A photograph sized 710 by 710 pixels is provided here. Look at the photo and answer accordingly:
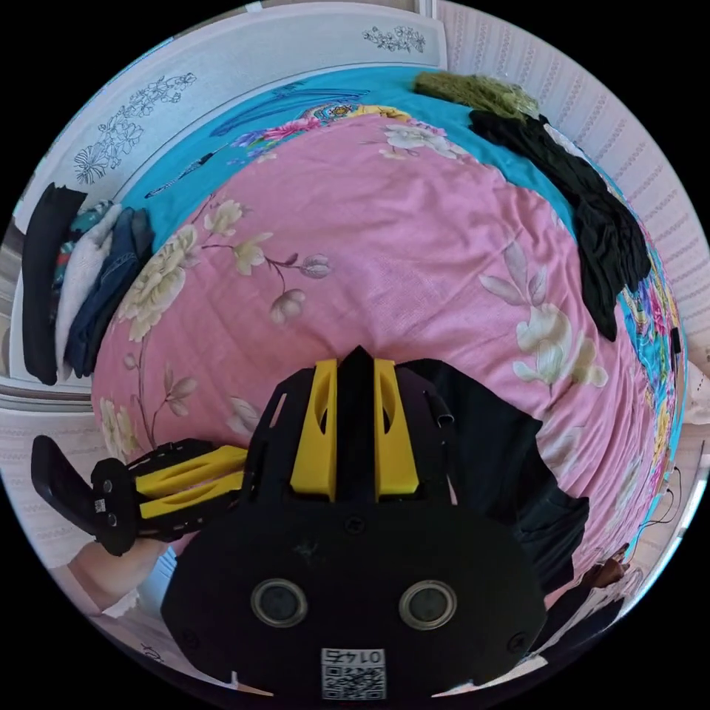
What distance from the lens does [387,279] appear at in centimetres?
15.8

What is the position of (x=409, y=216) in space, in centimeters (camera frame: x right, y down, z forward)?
(4.9, -13.5, 16.0)

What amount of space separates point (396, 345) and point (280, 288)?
0.11 meters

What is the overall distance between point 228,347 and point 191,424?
8.5 centimetres

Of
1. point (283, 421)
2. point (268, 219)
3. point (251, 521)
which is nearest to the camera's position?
point (251, 521)

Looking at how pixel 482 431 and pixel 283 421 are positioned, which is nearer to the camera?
pixel 283 421

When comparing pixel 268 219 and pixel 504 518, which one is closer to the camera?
pixel 504 518

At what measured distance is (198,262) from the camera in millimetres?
180

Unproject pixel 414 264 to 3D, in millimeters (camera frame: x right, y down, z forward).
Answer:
(48, -82, 157)

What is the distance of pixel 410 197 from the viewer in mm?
162

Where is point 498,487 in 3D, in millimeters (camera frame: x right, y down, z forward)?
(125, 109, 136)

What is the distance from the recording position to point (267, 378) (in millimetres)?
157

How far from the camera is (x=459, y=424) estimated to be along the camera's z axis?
0.14 meters

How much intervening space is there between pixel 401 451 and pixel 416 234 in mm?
175

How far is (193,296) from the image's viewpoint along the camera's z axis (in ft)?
0.57

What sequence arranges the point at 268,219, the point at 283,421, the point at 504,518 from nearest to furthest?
1. the point at 283,421
2. the point at 504,518
3. the point at 268,219

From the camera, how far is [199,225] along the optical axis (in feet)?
0.62

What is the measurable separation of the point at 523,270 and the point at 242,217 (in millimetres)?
301

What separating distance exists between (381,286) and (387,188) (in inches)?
4.64

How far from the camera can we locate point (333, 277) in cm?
16.1

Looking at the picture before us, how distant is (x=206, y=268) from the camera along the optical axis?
0.18m

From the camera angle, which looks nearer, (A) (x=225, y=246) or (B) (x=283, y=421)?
(B) (x=283, y=421)

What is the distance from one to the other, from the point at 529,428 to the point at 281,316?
23.8cm
